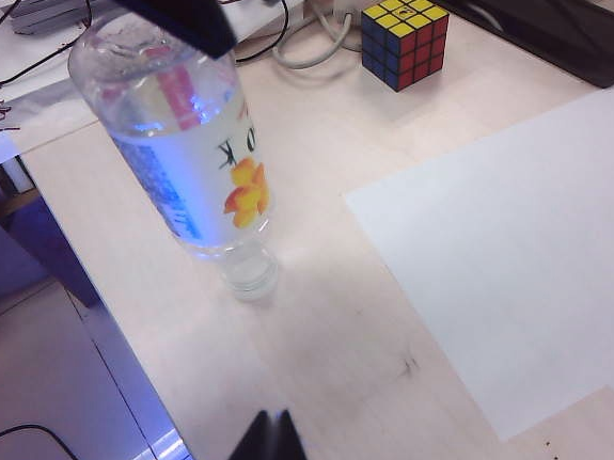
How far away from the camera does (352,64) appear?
500mm

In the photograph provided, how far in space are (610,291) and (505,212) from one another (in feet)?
0.291

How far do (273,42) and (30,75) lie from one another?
25.5 cm

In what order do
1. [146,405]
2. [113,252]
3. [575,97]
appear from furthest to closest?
[146,405] > [575,97] > [113,252]

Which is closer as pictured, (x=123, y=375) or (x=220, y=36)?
(x=220, y=36)

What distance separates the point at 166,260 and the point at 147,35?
0.733 feet

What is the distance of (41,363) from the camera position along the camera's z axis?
4.348ft

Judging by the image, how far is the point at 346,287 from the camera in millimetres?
349

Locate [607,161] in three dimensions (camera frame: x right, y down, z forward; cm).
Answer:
(24.3, -5.5, 39.1)

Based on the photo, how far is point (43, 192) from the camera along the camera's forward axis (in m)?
0.437

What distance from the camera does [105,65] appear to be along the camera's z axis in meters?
0.180

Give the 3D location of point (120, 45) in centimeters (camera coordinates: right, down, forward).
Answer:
(-7.0, -6.9, 18.3)

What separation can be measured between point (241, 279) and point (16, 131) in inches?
11.68

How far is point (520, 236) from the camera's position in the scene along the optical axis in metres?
0.358

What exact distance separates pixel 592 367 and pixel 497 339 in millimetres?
57

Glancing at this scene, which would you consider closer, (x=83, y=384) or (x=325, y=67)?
(x=325, y=67)

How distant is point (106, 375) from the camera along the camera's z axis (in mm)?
1287

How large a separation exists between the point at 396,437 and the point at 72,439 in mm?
1173

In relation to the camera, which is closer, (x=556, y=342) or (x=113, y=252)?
(x=556, y=342)

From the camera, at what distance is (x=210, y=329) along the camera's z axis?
0.341 meters

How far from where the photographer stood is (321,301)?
1.132ft

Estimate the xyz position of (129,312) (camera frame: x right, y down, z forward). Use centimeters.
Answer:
(-12.8, 6.0, 35.6)

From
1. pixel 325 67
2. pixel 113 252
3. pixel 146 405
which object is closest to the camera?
pixel 113 252
